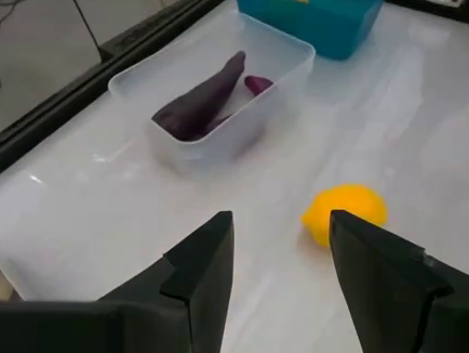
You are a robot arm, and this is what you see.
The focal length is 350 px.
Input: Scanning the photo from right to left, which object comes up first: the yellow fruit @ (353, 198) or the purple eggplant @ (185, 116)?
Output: the yellow fruit
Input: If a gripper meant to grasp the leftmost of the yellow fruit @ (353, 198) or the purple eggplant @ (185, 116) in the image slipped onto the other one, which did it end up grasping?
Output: the yellow fruit
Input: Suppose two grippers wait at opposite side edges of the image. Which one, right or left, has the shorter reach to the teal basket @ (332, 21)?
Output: right
